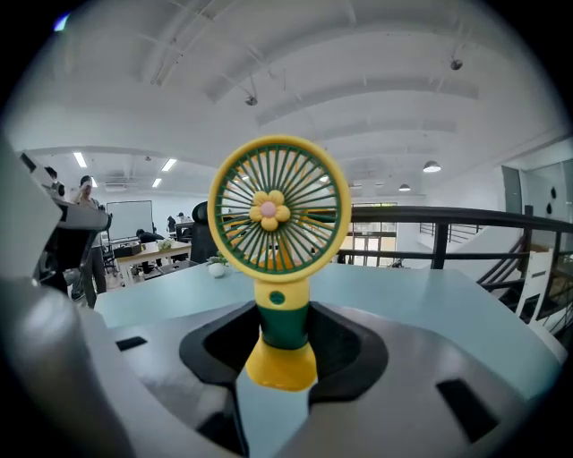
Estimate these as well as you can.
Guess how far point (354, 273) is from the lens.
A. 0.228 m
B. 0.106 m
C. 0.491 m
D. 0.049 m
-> C.
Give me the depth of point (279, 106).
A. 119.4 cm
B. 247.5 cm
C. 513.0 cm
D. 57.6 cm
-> B.
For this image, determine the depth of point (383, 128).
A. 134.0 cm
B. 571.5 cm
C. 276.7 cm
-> C.
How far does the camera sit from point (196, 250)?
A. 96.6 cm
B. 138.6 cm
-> A.
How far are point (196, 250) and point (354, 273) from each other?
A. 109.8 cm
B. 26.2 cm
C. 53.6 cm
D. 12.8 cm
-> A.
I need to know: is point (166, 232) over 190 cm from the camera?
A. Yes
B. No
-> A.
